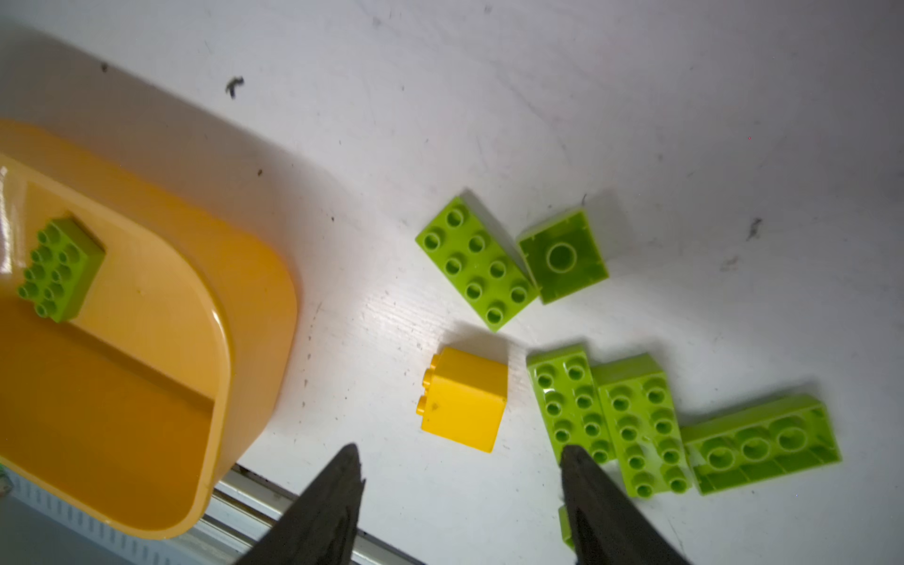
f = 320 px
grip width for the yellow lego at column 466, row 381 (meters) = 0.042
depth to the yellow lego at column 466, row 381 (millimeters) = 160
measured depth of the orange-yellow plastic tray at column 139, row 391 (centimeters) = 21.7
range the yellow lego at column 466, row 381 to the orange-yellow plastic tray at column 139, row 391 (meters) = 0.231
